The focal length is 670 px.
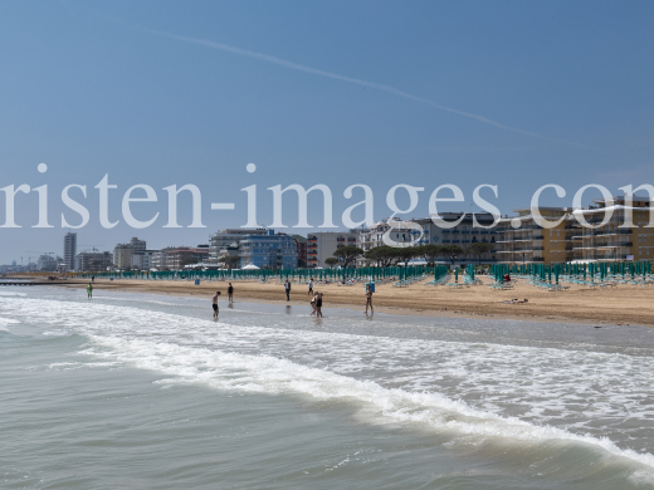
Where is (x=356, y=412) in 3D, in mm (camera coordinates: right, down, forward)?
(431, 2458, 9984)

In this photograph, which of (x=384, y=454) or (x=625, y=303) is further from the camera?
(x=625, y=303)

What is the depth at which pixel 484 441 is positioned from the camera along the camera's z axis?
812 cm

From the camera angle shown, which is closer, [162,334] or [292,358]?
[292,358]

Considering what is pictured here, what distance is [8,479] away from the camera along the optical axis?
269 inches

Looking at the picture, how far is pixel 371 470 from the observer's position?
22.9 ft

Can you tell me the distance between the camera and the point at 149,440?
832cm

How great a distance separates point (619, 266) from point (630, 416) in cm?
5956

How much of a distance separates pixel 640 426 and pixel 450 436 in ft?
8.37

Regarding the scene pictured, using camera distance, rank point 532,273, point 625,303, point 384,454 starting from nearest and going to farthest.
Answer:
point 384,454 < point 625,303 < point 532,273

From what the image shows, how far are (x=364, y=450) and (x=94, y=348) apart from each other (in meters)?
13.7

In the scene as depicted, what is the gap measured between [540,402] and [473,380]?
2.45 meters

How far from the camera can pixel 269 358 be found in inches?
660

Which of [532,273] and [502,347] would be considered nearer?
[502,347]

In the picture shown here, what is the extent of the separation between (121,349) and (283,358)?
17.5ft

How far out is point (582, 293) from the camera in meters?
47.1

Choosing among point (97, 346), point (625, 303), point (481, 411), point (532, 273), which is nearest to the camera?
point (481, 411)

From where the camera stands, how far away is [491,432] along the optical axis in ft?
28.0

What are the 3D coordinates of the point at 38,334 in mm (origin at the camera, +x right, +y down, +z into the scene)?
(-10634, 3296, 24722)

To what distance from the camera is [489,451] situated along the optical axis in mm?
7680

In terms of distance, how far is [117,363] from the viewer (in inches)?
628

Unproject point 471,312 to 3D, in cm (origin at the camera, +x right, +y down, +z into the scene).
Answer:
(770, 358, 3616)

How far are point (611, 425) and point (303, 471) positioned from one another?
14.5 ft
